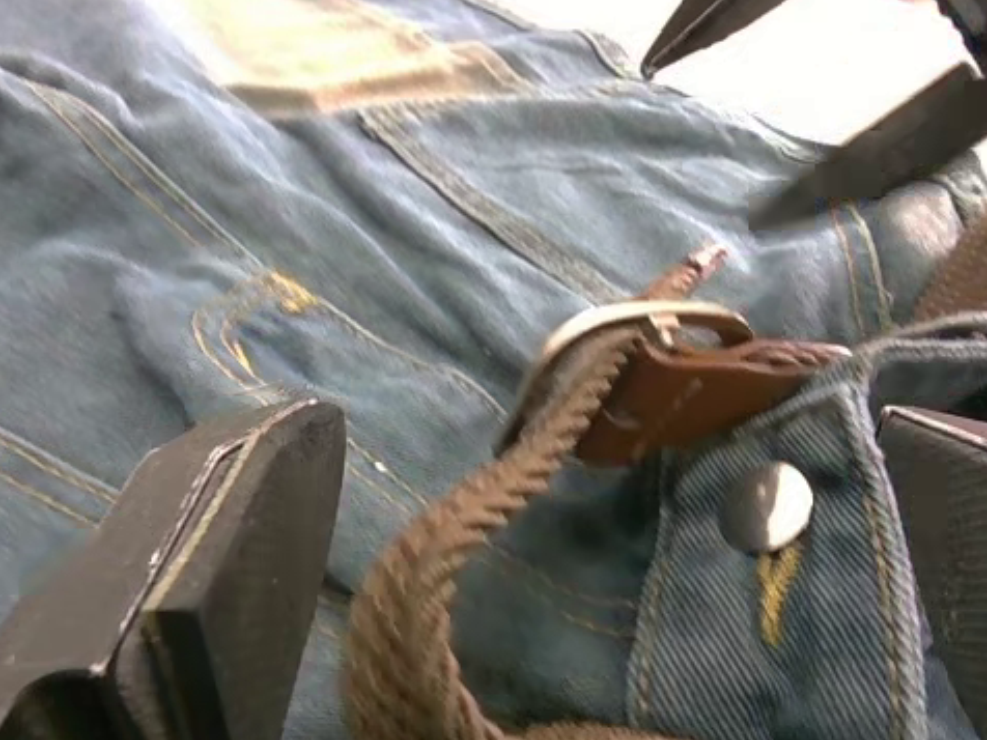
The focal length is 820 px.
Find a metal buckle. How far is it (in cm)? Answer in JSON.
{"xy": [666, 316], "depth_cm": 15.3}
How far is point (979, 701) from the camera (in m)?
0.082
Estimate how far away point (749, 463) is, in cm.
15.3
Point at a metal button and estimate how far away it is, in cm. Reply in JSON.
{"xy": [768, 506], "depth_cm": 14.4}
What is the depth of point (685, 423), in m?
0.159
